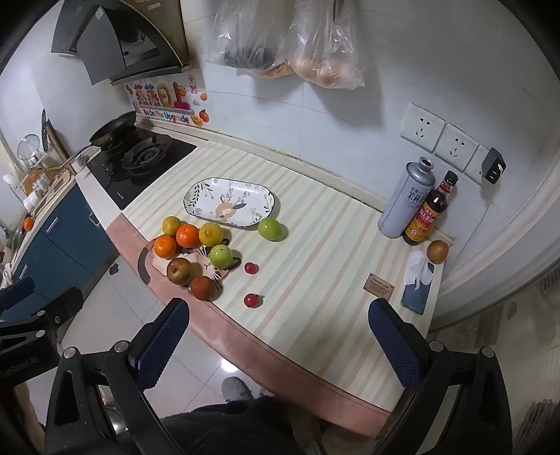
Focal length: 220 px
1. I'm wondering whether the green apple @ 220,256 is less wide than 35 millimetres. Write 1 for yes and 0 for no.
0
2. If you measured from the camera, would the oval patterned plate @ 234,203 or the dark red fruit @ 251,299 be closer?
The dark red fruit is closer.
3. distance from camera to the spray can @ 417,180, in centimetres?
38.2 centimetres or so.
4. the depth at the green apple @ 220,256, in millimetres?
It's 474 millimetres away.
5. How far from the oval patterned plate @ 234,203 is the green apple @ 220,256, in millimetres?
I'd say 197 millimetres.
